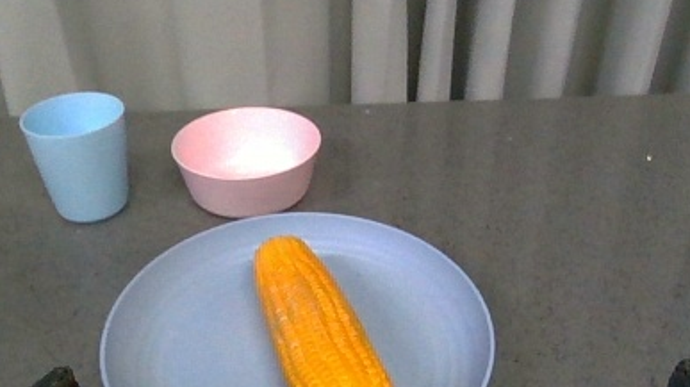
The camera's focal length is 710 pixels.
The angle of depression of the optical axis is 31°.
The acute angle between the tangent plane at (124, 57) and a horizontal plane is 90°.
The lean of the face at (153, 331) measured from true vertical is 61°.
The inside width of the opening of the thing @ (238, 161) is 4.4 in.
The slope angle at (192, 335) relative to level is 5°.
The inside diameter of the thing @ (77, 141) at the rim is 2.8 in.
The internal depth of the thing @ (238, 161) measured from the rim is 1.6 in.
